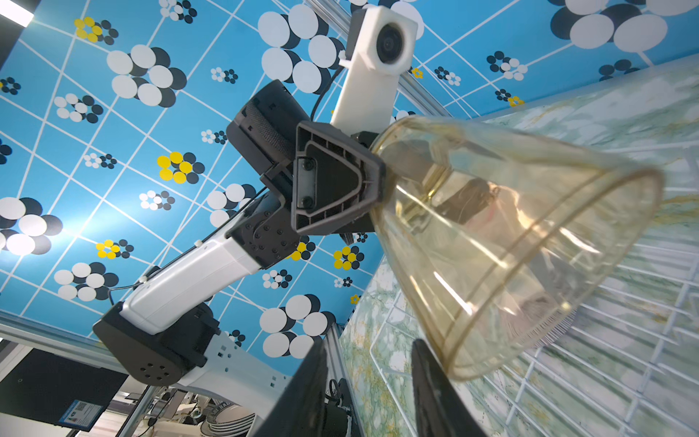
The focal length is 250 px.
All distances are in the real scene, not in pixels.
Prompt: Give an estimate of the distance between pixel (283, 142) and pixel (501, 64).
Response: approximately 53.0 centimetres

Prompt: Give an estimate of the distance between pixel (617, 393) and pixel (379, 323).
Response: approximately 43.1 centimetres

Prompt: Give an estimate of the distance between pixel (618, 109) and pixel (320, 184).
Response: approximately 47.2 centimetres

